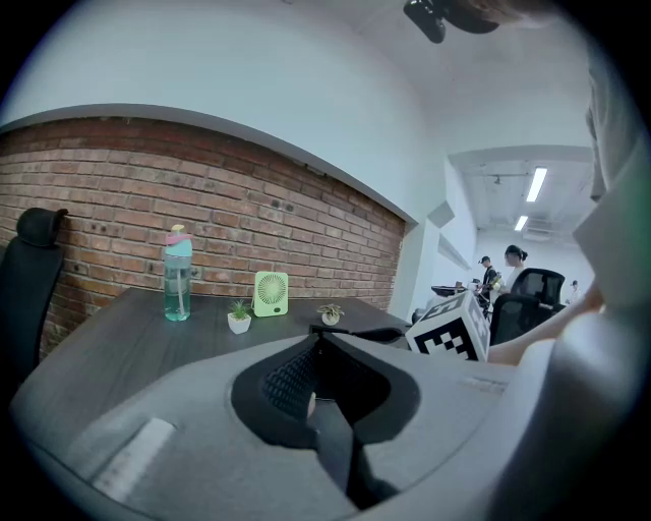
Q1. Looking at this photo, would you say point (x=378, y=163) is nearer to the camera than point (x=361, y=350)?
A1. no

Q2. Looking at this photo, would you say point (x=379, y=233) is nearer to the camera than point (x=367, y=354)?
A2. no

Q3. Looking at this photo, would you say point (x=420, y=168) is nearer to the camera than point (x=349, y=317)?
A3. no

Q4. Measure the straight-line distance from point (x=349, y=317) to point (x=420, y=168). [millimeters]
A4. 1385 mm

